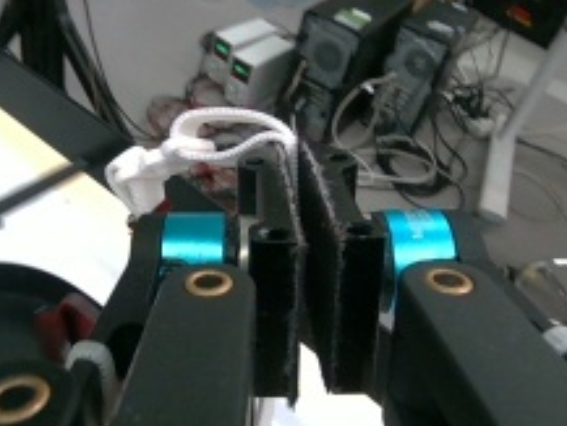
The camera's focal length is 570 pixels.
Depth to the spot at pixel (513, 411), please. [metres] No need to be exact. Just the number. 0.05
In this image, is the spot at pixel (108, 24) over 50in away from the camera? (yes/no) Yes
